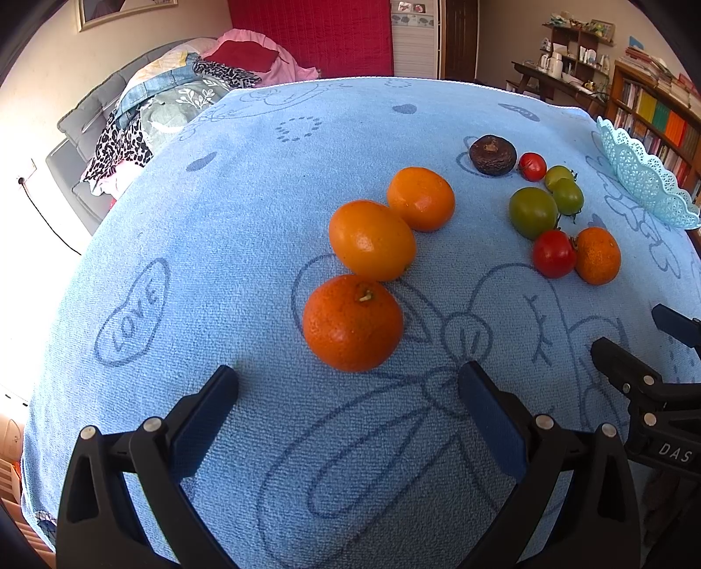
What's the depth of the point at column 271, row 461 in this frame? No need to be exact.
About 9cm.

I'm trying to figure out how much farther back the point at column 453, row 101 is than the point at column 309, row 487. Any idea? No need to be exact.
About 21cm.

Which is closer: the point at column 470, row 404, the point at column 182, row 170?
The point at column 470, row 404.

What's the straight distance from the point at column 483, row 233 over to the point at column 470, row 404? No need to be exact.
About 11cm.

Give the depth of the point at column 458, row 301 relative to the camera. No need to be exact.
About 13cm.

